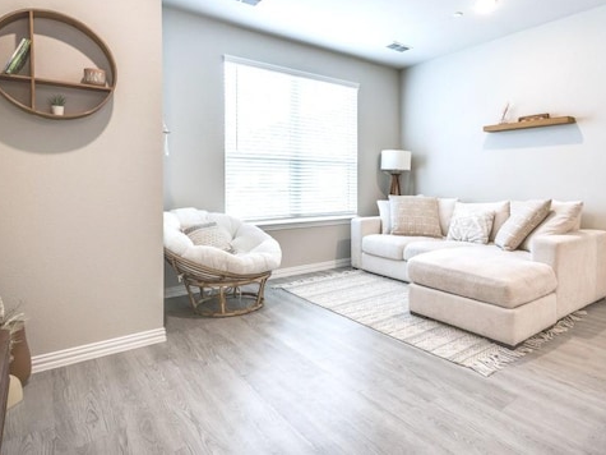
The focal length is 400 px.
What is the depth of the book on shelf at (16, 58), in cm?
217.4
